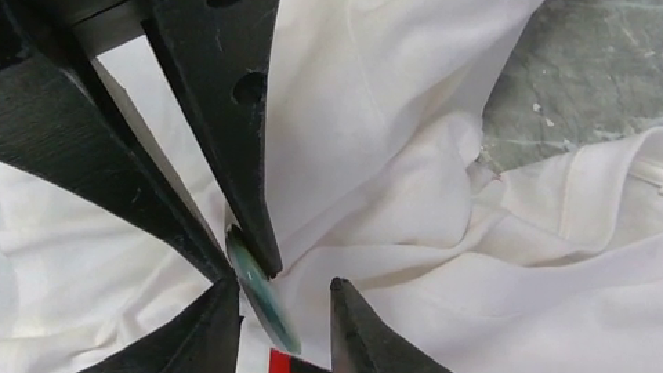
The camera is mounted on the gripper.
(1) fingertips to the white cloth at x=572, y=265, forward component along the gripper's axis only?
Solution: 2.2 inches
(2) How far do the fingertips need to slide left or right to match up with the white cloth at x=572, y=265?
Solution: right by 4.8 inches
